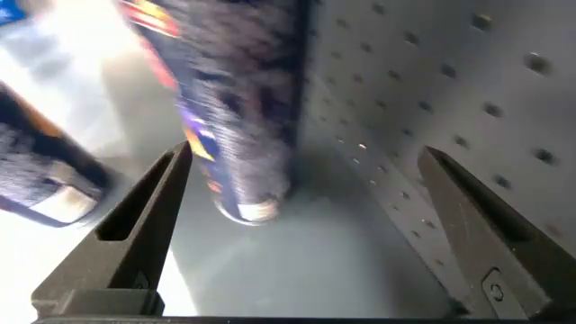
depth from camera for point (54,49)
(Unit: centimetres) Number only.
36.3
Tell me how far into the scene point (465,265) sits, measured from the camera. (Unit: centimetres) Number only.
8.9
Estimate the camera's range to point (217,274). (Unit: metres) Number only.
0.241
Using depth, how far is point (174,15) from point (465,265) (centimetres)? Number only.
11.6
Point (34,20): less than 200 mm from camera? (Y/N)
N.
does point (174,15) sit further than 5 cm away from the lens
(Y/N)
Y.
